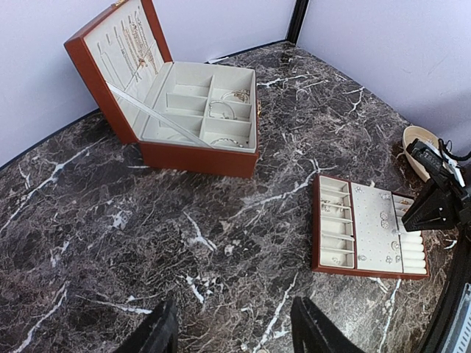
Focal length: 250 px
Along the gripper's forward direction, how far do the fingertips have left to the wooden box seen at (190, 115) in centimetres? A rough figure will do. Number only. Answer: 35
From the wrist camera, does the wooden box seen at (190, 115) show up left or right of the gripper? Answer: left
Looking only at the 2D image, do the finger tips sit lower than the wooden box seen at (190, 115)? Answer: yes
